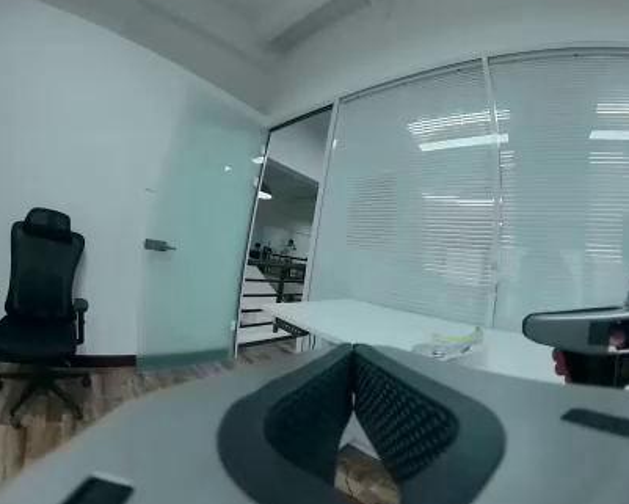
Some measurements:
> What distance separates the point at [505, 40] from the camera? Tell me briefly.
Roughly 0.77 meters from the viewpoint.
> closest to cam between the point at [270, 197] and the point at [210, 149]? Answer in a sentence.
The point at [210, 149] is nearer the lens.
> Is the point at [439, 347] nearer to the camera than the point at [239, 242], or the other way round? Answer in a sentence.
The point at [439, 347] is nearer.
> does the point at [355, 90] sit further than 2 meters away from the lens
no
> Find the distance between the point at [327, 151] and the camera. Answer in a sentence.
It's about 1.62 meters away.
